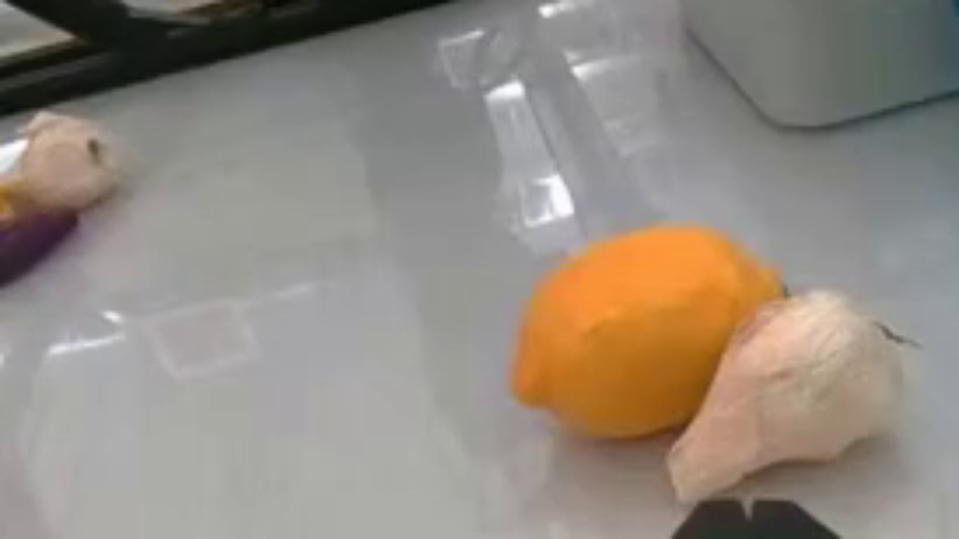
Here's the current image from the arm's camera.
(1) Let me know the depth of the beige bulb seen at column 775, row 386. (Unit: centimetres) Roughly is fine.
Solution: 28 cm.
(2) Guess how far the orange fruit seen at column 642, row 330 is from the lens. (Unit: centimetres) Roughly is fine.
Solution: 30 cm.
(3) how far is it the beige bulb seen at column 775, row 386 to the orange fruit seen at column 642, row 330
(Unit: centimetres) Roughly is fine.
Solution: 4 cm.
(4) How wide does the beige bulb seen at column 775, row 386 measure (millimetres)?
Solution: 38 mm.
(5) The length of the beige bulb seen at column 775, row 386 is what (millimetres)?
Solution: 55 mm.
